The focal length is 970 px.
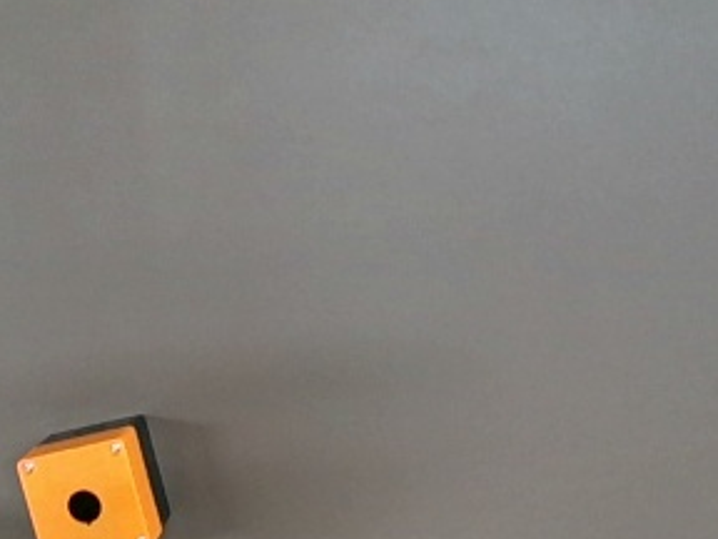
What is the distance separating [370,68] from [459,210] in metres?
0.11

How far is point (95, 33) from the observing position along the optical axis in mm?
642

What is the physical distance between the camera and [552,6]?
63.8 cm

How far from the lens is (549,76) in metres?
0.64

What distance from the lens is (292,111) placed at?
64.6 centimetres

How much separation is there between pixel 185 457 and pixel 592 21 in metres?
0.41

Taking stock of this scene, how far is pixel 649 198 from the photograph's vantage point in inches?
25.59

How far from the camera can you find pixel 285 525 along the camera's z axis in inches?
26.65

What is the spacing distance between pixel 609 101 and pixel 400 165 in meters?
0.15

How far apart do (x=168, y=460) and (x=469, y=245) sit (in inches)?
10.11

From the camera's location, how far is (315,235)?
65.5 cm

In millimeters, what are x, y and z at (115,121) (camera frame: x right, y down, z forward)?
(-163, -100, 648)

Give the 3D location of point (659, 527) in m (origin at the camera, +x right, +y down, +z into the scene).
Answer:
(0.211, 0.181, 0.675)

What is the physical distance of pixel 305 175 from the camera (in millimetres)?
651

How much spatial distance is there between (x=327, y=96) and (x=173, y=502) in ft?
0.99

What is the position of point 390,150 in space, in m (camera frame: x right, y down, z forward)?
(0.021, -0.079, 0.649)

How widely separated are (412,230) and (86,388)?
0.25 metres

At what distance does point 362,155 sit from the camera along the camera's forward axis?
64.9cm
